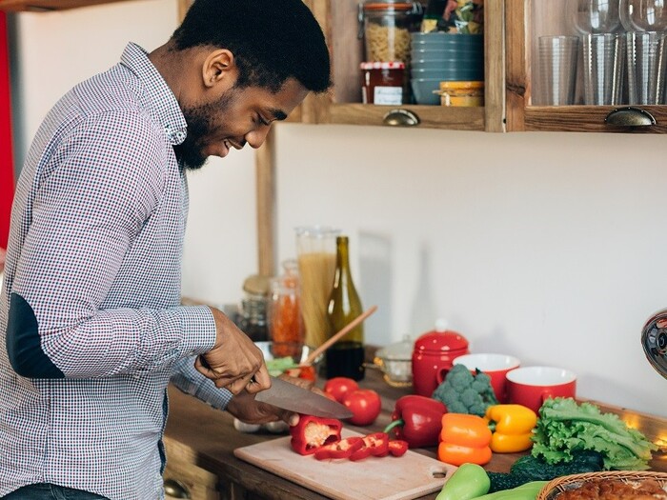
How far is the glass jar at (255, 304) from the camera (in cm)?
305.6
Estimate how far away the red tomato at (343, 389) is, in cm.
254.9
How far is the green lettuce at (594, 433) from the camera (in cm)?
220.5
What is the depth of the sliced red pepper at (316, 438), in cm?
232.1
